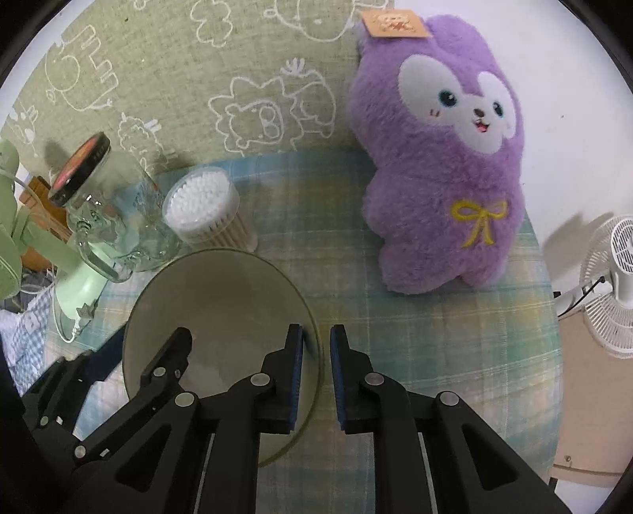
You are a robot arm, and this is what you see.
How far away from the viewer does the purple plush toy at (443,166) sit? 11.3 centimeters.
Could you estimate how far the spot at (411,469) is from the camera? 4.0 centimeters.
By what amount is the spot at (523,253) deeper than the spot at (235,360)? 3.0 centimeters.
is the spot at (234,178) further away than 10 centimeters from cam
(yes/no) Yes.
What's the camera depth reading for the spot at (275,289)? 13.2 centimeters.
